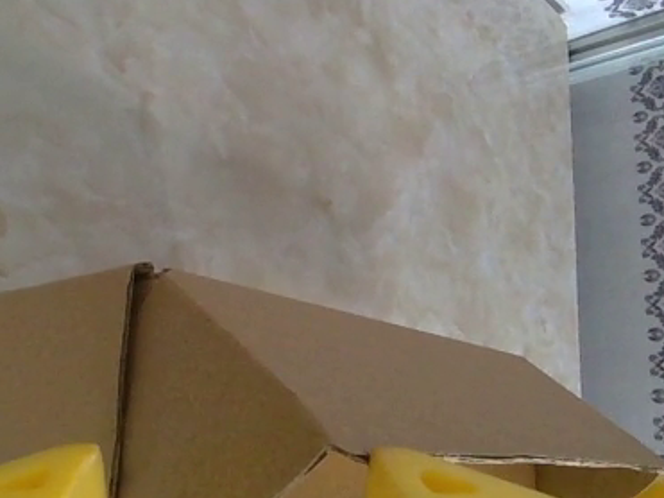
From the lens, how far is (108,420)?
12.6 centimetres

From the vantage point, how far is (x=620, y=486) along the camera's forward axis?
0.675 feet

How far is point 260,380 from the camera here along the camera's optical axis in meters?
0.111

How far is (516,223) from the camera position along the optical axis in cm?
62.3

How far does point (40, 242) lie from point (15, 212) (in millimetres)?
16

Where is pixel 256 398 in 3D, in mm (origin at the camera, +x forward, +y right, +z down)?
(110, -12, 23)

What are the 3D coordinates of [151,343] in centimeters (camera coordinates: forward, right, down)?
(12.7, -3.3, 1.7)

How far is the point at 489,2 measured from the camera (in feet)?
2.115

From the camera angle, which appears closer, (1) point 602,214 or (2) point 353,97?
(2) point 353,97

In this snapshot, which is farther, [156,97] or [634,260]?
[634,260]

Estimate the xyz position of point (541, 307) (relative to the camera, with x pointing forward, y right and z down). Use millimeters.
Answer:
(638, 177, 49)

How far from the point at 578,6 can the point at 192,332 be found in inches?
30.91

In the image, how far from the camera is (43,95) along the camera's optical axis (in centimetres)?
27.3

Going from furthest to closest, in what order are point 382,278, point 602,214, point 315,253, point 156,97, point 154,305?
1. point 602,214
2. point 382,278
3. point 315,253
4. point 156,97
5. point 154,305

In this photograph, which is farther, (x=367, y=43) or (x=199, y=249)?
(x=367, y=43)

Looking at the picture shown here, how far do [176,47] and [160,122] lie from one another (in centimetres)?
4.2

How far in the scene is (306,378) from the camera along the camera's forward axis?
0.117 meters

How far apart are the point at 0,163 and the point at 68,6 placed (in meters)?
0.081

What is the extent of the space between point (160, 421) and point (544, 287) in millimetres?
570

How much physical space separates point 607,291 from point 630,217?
82 mm

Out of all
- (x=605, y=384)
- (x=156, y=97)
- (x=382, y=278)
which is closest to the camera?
(x=156, y=97)

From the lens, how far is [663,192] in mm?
774

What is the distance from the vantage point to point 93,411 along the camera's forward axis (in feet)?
0.425
